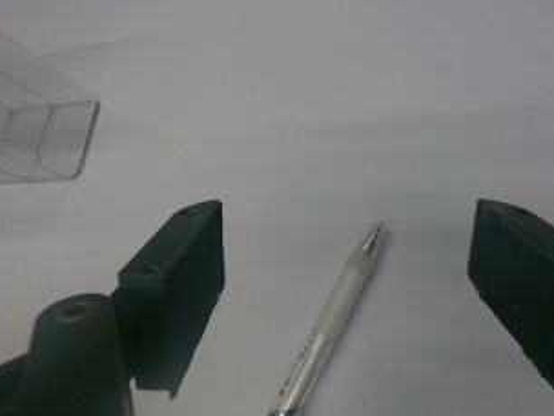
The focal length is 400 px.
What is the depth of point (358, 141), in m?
0.201
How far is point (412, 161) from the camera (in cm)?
18.9
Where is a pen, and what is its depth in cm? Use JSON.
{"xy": [327, 331], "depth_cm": 16.6}
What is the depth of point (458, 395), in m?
0.153
